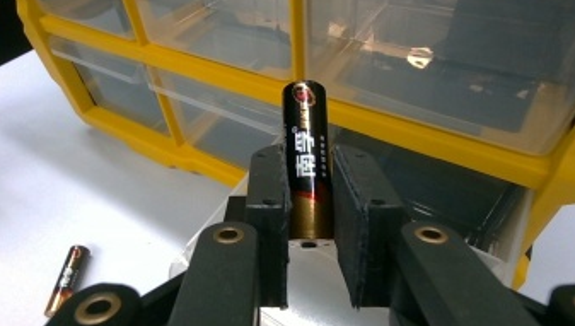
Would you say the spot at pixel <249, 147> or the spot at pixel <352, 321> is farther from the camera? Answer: The spot at pixel <249, 147> is further.
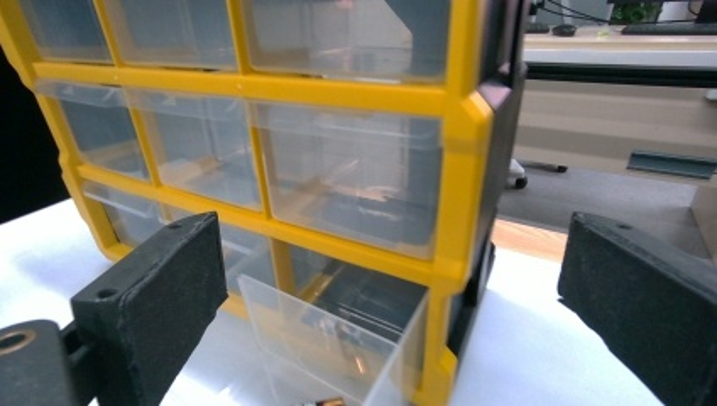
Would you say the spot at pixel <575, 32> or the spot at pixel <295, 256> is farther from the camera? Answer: The spot at pixel <575, 32> is further.
